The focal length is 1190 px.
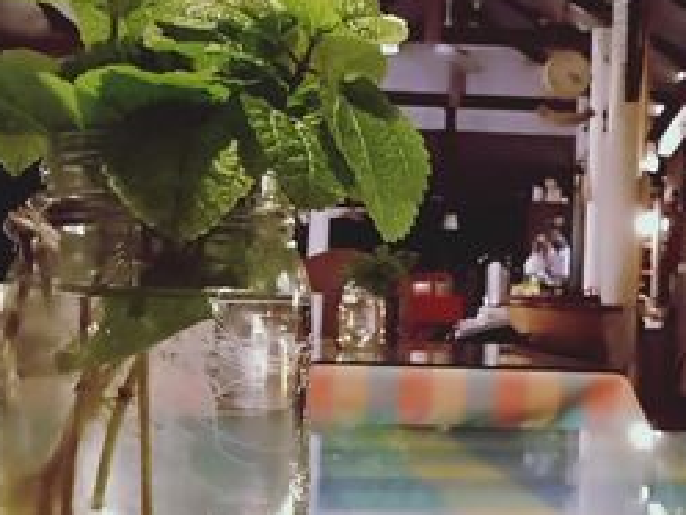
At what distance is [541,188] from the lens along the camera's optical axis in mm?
19036

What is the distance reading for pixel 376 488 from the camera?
114cm

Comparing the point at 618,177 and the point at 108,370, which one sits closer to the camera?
the point at 108,370

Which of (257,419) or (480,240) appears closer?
(257,419)

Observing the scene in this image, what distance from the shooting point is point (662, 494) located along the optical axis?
1086mm

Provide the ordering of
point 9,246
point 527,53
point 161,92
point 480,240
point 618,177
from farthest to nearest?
point 480,240 → point 527,53 → point 618,177 → point 9,246 → point 161,92

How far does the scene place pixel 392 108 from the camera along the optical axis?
65 cm

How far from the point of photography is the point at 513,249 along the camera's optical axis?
20040 mm

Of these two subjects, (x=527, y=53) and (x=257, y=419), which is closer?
(x=257, y=419)

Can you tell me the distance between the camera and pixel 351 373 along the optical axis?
2.53m

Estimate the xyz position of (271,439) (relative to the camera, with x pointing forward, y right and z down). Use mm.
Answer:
(654, -38, 99)

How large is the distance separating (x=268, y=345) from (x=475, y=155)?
15.4 m

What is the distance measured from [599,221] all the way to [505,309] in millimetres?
1872

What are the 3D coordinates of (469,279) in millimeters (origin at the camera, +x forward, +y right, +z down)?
(18243, 1955, 338)

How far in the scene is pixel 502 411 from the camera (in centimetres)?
251

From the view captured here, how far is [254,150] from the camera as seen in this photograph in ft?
1.99

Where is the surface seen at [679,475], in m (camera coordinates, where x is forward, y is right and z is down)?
(1.22, 0.35, 0.23)

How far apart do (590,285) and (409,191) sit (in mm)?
9283

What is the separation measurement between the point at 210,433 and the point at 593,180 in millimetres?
9152

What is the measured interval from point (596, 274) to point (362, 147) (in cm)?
902

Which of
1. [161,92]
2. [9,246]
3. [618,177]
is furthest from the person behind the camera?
[618,177]

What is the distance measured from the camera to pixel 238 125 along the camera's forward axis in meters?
0.60

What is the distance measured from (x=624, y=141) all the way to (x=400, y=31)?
28.4 ft
